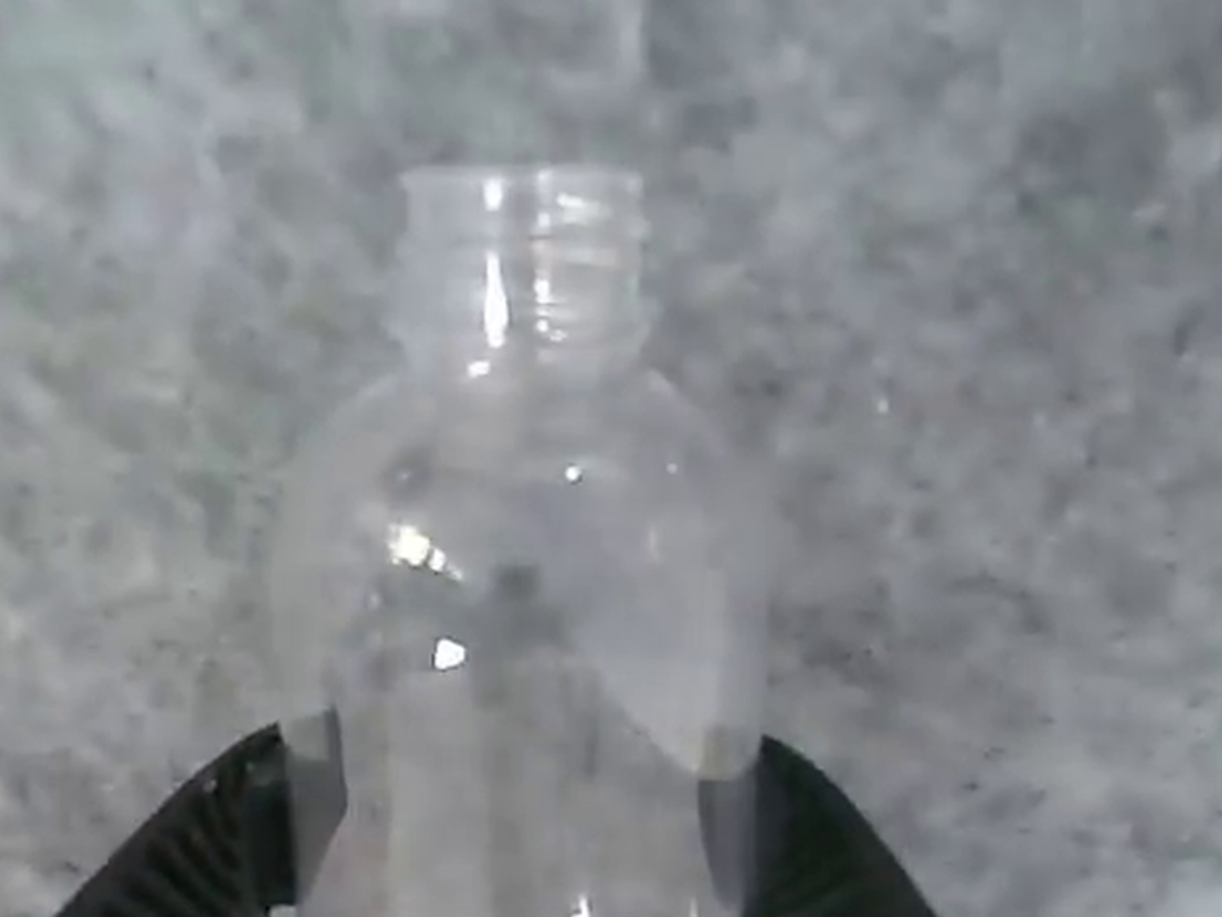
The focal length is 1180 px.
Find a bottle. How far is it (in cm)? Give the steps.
Position in the image: (522, 562)
Endpoints: (285, 683), (762, 683)
Size in pixels = 762 − 285 = 477 px
Real size ≈ 4.9 cm
Distance from the camera = focal length × real size ÷ size in pixels = 1180 × 4.9 ÷ 477 = 12.1 cm
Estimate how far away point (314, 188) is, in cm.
11.0
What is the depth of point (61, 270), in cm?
11.2
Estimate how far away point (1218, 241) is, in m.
0.115
